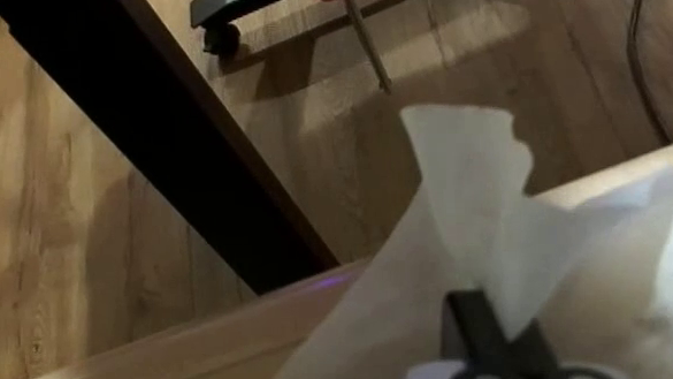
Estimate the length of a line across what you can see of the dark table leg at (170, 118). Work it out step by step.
Actual size ≈ 8.6 cm
Edge pixels: (126, 154), (210, 88)
Size in pixels = √((210 - 126)² + (154 - 88)²) = 107 px
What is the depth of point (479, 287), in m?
0.164
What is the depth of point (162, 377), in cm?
21.3
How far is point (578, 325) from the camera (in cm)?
16.4
